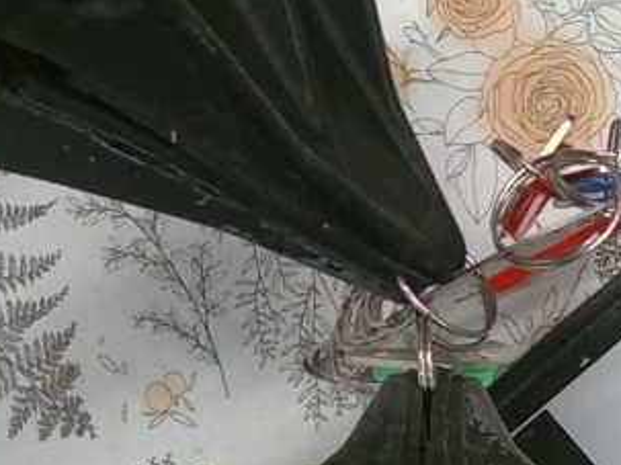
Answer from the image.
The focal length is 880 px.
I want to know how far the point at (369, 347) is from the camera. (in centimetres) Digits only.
28.3
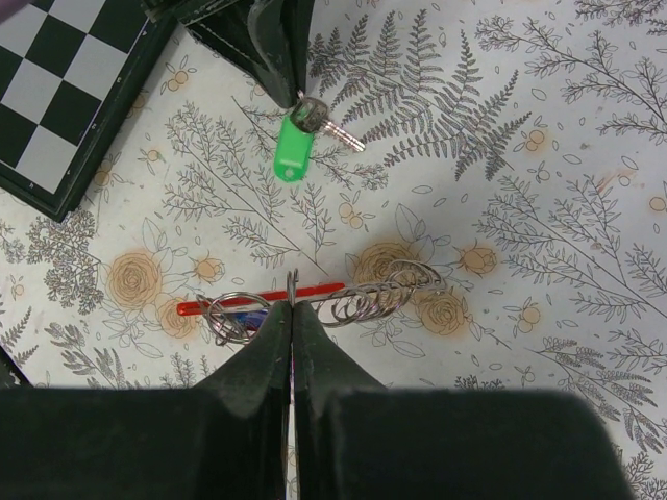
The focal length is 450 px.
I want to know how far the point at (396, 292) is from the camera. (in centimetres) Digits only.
28.7
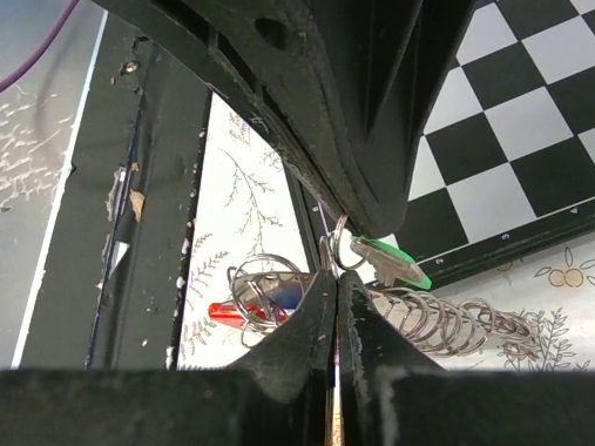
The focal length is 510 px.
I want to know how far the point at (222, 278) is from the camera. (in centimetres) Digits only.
33.1
